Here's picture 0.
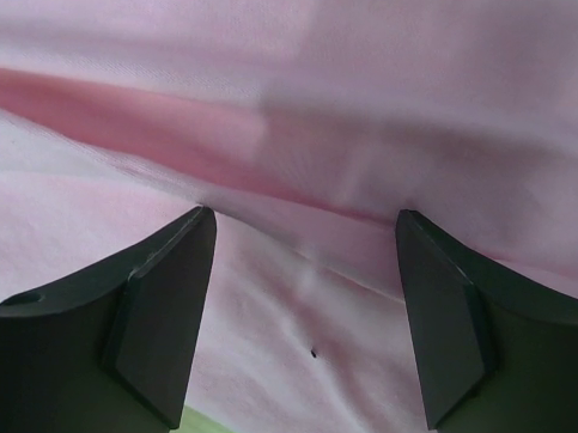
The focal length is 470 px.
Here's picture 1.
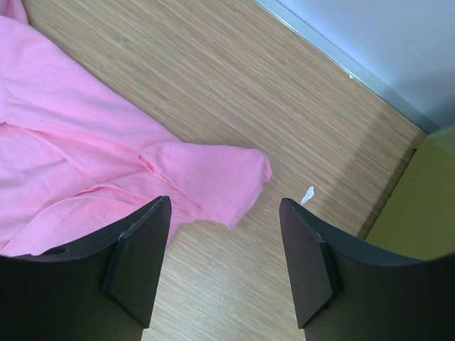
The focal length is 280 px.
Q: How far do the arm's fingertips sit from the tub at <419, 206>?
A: 26.1 cm
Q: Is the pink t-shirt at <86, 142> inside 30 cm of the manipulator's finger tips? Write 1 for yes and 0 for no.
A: 1
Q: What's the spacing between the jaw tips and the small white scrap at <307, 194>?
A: 24.8 cm
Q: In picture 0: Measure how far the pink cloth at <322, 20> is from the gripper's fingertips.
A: 6.3 cm
